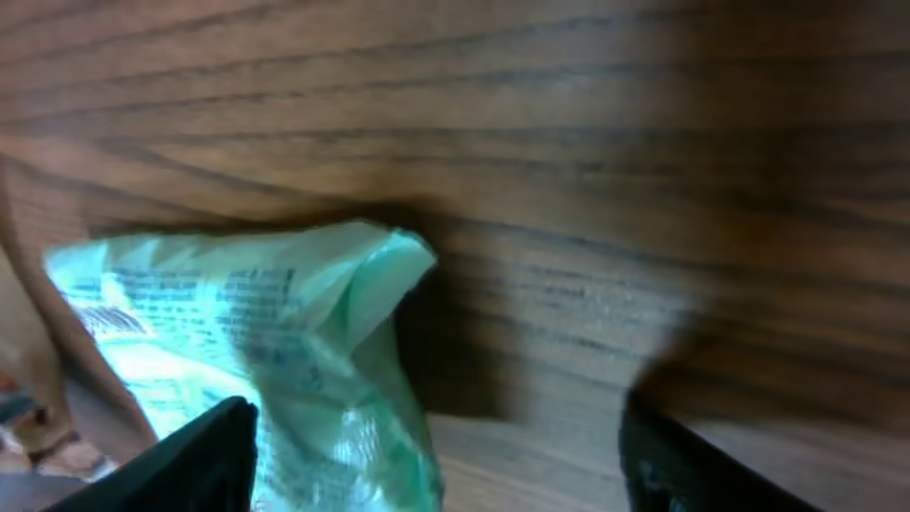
To get my fingers lined up with the green packet, which way and how far do I move sideways in cm?
=> left: 4.0 cm
In the wrist cam, what up/down offset separates the end effector's pointing axis from the green packet in cm?
=> up: 2.3 cm
What is the forward (approach-axis) distance from the jaw tips to the green packet in cm?
=> about 0.5 cm
